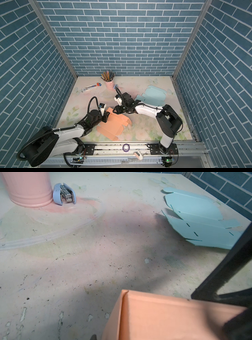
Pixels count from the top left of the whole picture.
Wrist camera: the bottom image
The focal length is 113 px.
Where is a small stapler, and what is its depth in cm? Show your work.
Location: (64, 194)
Opposite edges: (52, 195), (74, 192)
Size in pixels = √((74 − 52)² + (195 − 192)²) = 22 px
True size ≈ 4.9 cm
Depth = focal length × true size / size in pixels = 113 × 4.9 / 22 = 25.2 cm
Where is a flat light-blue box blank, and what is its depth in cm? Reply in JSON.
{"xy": [199, 224], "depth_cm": 34.8}
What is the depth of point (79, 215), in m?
0.269
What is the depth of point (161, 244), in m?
0.265
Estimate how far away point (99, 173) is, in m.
0.416
